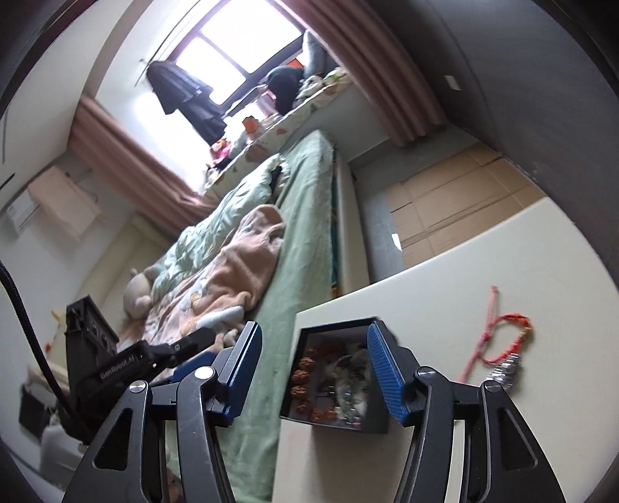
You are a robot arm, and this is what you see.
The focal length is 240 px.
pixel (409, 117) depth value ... 120 cm
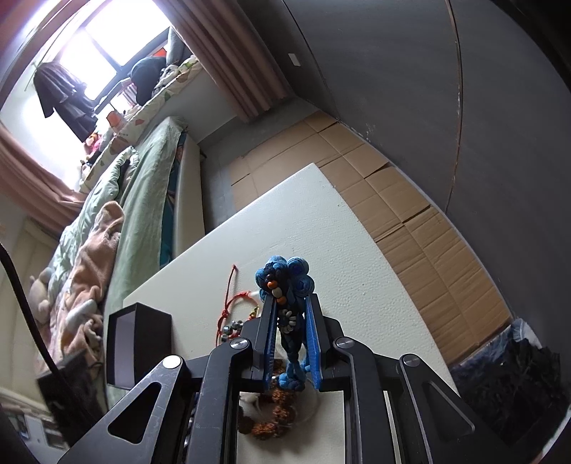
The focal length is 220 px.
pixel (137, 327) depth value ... 21 cm
